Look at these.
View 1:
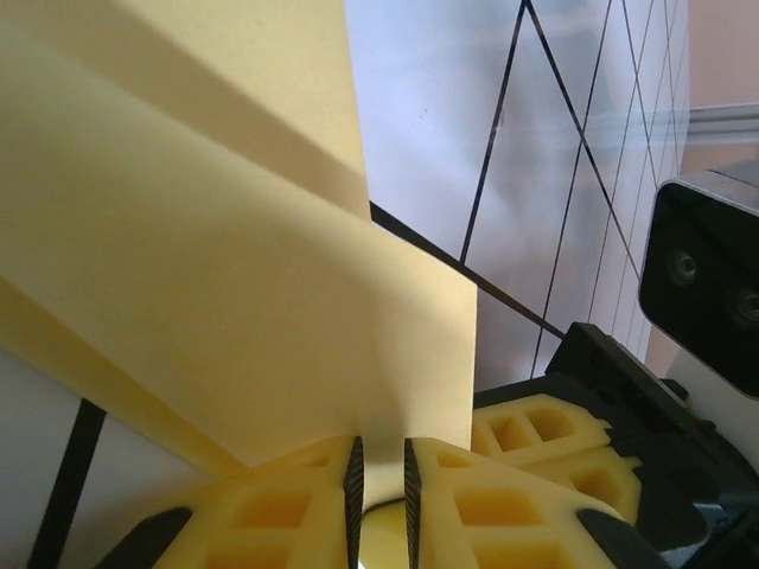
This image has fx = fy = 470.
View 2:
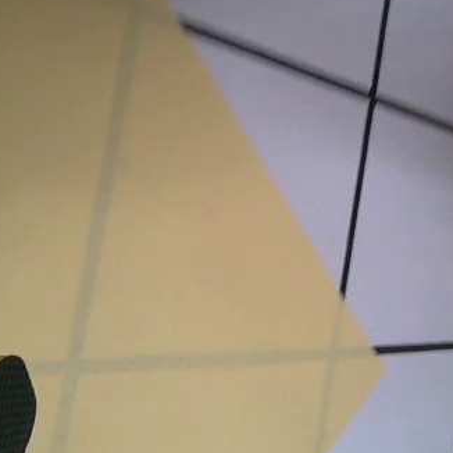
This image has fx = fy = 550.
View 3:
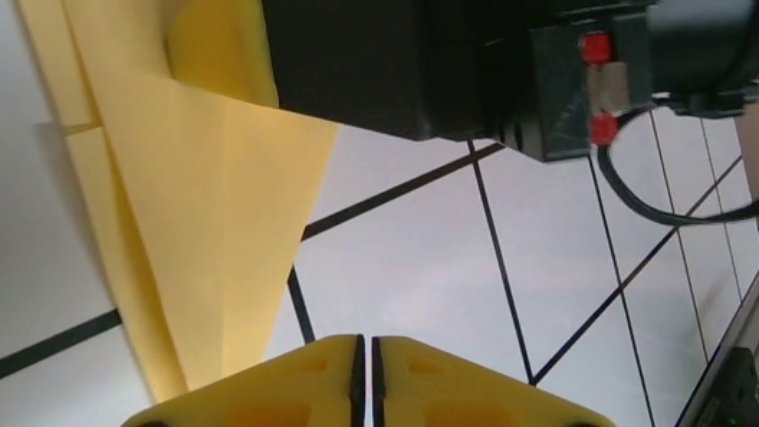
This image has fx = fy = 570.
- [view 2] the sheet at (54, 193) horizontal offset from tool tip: Left: 2.4 inches
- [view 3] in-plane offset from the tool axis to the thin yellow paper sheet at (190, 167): Left: 1.8 inches / up: 0.1 inches
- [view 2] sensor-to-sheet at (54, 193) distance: 5.6 inches
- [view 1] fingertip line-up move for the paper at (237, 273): Left: 1.0 inches / up: 1.6 inches
